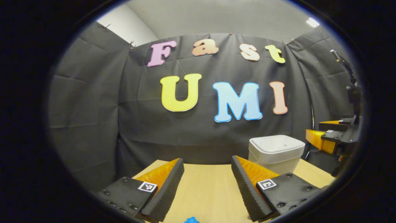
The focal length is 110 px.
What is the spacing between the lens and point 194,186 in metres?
0.460

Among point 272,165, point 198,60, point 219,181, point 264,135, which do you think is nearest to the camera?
point 272,165

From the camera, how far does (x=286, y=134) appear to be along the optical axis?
0.730 meters

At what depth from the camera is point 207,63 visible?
0.865 m

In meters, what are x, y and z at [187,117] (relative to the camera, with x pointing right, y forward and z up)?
(-0.087, 0.831, -0.058)

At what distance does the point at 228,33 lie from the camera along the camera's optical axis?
0.920 metres

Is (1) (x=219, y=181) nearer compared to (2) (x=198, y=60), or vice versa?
(1) (x=219, y=181)

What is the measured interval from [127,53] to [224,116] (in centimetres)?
152.4

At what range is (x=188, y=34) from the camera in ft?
3.007

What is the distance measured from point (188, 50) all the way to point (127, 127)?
42.10 inches

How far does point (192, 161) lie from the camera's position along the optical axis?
0.786m

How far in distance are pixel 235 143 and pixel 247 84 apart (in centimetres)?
55.9

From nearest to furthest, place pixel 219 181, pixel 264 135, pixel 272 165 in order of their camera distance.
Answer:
pixel 272 165, pixel 219 181, pixel 264 135

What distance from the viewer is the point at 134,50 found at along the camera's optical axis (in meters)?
0.992

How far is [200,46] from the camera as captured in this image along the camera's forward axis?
0.887m

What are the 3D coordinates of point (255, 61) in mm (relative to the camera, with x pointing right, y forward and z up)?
(549, 806, 546)

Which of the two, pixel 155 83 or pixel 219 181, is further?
pixel 155 83

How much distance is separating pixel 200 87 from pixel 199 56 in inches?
14.54

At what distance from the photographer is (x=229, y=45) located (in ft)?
2.792

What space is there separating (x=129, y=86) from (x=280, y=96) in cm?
153.5

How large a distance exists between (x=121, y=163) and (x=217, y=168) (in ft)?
3.679

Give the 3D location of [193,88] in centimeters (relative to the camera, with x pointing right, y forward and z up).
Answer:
(-3.6, 85.1, 21.8)

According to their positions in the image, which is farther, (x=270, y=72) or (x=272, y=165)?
(x=270, y=72)
